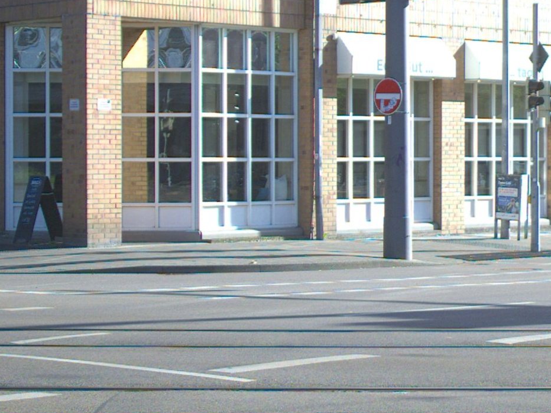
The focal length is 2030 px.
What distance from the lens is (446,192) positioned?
40.5m

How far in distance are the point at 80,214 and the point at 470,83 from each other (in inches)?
354

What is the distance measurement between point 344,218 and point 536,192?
4.00 metres

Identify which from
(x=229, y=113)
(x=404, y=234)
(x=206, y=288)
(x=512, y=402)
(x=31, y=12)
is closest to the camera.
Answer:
(x=512, y=402)

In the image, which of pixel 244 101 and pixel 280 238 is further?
pixel 244 101

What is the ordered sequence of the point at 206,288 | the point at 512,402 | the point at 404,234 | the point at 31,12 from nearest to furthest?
1. the point at 512,402
2. the point at 206,288
3. the point at 31,12
4. the point at 404,234

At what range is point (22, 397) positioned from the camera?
1304 cm

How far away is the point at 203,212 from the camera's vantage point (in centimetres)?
3605

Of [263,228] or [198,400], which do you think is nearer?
[198,400]

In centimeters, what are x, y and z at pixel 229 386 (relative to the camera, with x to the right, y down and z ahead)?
(-30, 119, 1346)

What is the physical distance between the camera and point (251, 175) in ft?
148

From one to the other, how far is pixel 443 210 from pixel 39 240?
29.8 feet

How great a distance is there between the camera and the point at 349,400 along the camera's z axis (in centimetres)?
1262

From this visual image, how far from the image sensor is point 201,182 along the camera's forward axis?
4384cm

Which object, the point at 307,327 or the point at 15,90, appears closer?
the point at 307,327

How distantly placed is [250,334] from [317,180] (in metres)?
20.5

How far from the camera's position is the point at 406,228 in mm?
39282

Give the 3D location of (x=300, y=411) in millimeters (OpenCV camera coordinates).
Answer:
(148, 1210, 12055)

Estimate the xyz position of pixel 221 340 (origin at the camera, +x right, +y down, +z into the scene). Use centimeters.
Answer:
(-44, 109, 1671)

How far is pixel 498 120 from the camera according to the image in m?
41.5

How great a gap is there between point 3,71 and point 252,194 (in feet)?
32.5

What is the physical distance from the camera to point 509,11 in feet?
136

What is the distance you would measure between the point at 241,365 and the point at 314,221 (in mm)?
23217
